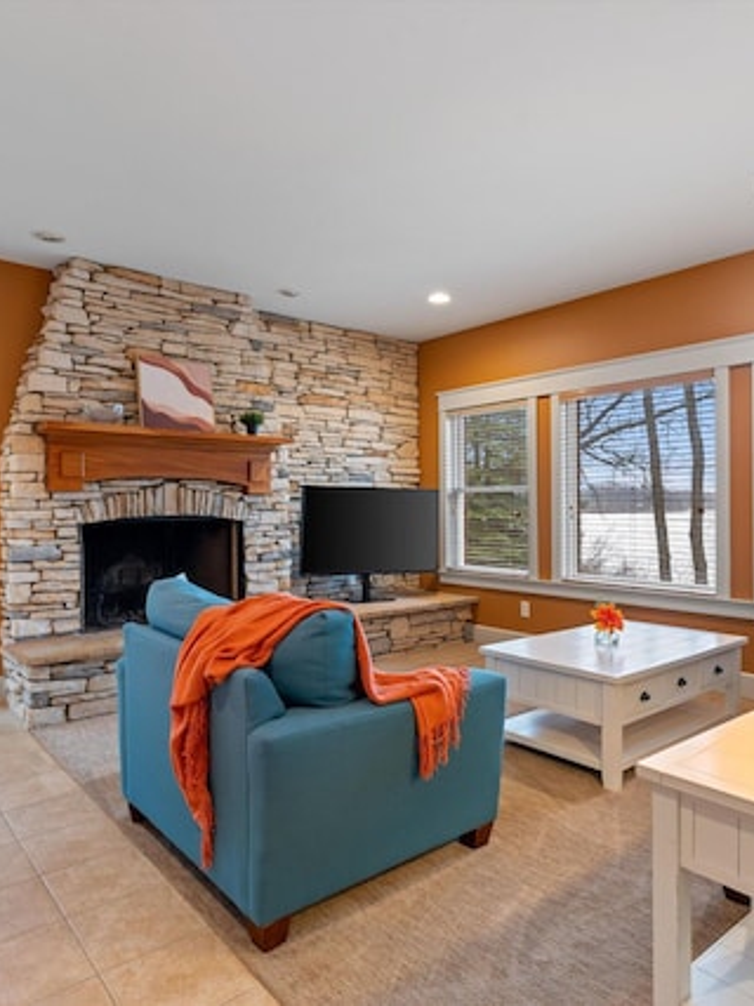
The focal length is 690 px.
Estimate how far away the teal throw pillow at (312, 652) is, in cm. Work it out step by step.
Endpoints: (318, 611), (318, 707)
True size ≈ 28.2 cm
Size in the image = 707 - 611 = 96 px
Distance from the camera = focal length · true size / size in the image = 690 · 28.2 / 96 = 202.7 cm
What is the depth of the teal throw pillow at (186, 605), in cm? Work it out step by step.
Endpoints: (144, 611), (230, 603)
True size ≈ 31.1 cm
Size in the image = √((230 - 144)² + (611 - 603)²) = 86 px
Distance from the camera = focal length · true size / size in the image = 690 · 31.1 / 86 = 249.5 cm
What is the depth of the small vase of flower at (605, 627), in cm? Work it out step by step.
Endpoints: (608, 602), (608, 646)
True size ≈ 22.4 cm
Size in the image = 646 - 602 = 44 px
Distance from the camera = focal length · true size / size in the image = 690 · 22.4 / 44 = 351.3 cm
